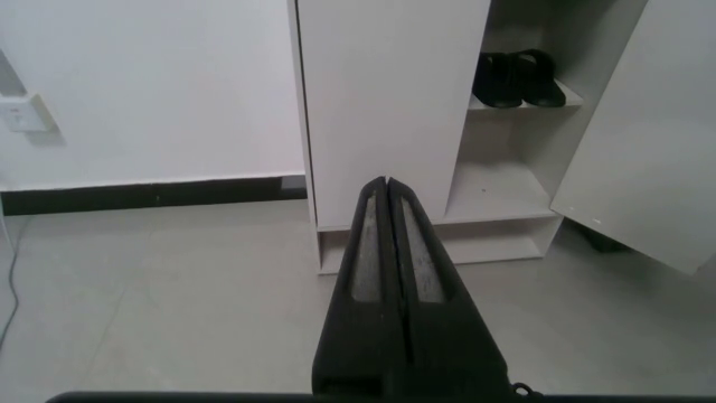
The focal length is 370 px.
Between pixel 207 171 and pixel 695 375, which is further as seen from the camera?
pixel 207 171

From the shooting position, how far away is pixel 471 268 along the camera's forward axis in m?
0.695

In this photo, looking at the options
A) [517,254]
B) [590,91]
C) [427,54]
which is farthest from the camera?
[517,254]

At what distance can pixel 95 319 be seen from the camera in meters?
0.610

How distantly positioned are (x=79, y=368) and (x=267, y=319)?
0.285 metres

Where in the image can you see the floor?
(168, 291)

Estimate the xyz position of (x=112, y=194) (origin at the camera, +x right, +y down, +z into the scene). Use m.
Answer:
(-0.509, -0.025, 0.761)

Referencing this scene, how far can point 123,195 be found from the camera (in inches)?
30.15

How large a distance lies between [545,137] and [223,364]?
2.160 feet

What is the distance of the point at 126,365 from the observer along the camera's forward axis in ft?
1.830

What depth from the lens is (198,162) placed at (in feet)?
2.436

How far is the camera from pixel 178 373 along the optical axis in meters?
0.550

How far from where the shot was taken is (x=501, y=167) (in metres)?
0.716

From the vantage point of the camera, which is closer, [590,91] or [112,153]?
[590,91]

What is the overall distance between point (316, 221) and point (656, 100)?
0.473 meters

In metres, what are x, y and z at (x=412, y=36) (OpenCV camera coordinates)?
(0.060, -0.185, 0.399)

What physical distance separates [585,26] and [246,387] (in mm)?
727

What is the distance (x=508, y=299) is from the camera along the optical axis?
0.646m
